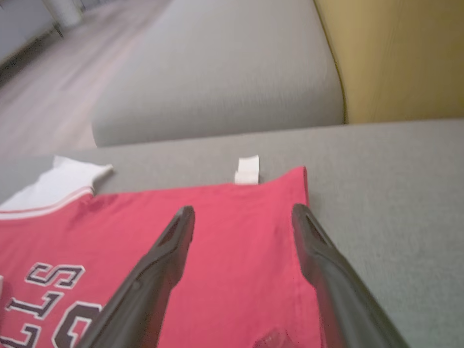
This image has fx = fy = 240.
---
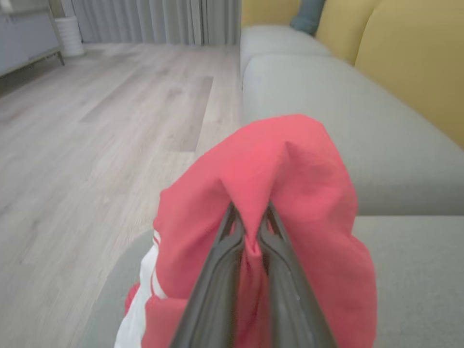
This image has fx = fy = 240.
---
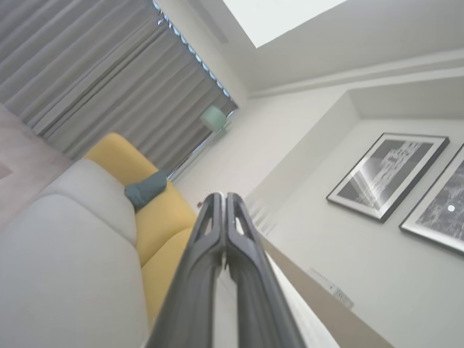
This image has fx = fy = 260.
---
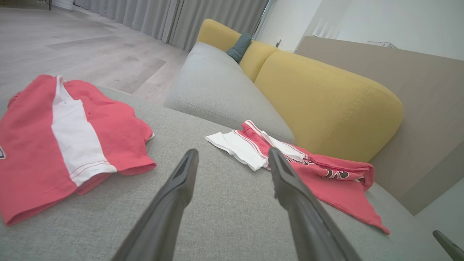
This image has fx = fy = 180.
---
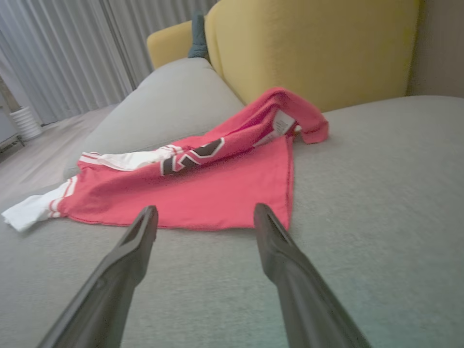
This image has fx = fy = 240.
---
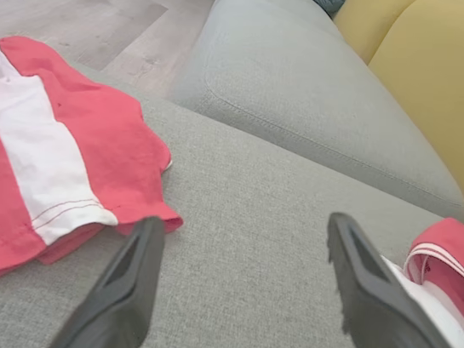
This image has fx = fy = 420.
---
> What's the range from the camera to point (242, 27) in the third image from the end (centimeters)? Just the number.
335.2
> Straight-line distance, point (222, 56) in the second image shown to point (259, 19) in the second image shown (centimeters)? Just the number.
61.2
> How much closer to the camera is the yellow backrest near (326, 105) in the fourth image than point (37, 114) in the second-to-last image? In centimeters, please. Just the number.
268.0
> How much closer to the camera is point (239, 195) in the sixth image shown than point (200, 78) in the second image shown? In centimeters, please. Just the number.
177.1
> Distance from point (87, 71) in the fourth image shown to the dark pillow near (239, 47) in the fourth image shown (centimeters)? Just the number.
172.5
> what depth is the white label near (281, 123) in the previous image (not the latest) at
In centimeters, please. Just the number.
31.5
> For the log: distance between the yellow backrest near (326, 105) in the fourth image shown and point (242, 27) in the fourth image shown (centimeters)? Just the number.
328.0
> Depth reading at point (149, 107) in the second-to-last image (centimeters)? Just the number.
80.8
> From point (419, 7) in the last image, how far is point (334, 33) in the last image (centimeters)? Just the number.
36.7
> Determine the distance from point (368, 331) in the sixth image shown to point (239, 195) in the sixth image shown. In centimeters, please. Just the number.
26.6
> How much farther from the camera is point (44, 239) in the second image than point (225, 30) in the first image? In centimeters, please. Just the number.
17.1
